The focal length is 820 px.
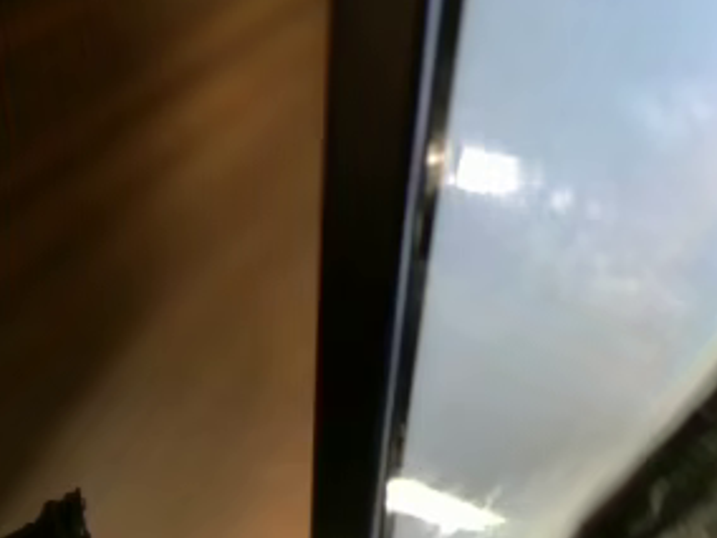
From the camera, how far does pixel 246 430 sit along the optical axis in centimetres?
16.6

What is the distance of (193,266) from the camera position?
13.4 centimetres

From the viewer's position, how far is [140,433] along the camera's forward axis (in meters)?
0.133

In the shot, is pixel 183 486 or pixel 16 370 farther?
pixel 183 486

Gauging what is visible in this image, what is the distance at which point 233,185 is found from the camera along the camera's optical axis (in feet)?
0.456

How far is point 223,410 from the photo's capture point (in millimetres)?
155

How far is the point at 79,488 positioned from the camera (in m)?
0.123

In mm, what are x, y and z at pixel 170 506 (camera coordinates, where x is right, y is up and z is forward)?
(-31, -41, 147)

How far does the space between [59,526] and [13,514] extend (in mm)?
21

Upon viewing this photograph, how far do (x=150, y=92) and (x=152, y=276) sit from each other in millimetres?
27

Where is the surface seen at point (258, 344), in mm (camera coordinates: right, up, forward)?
(-18, -15, 162)

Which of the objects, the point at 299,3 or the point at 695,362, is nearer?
the point at 695,362

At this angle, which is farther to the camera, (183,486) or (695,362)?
(183,486)

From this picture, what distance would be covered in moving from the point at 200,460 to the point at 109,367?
0.038m

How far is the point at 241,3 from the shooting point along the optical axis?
5.00 inches

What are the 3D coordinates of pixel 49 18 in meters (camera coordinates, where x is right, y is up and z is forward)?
(-0.033, 0.027, 0.095)

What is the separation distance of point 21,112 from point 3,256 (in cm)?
1.6

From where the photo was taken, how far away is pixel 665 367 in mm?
90

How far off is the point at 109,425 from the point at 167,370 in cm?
1.3

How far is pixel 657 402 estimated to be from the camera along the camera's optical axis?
92mm

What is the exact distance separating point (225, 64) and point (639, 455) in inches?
3.23
